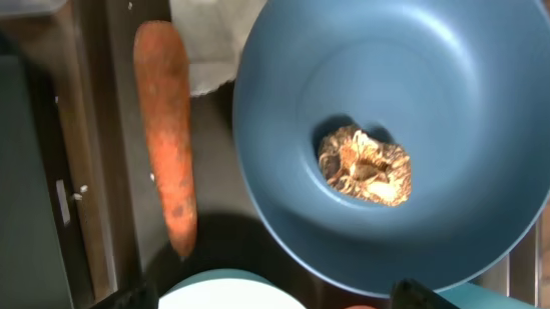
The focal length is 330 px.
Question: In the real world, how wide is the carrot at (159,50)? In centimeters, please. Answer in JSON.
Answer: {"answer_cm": 2.3}

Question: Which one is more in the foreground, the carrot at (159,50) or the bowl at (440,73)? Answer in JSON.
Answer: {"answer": "carrot"}

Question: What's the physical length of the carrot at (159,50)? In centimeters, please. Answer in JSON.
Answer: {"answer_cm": 13.0}

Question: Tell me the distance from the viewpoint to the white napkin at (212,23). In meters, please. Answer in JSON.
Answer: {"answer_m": 0.197}

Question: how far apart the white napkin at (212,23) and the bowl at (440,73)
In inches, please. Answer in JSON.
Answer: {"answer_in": 6.2}

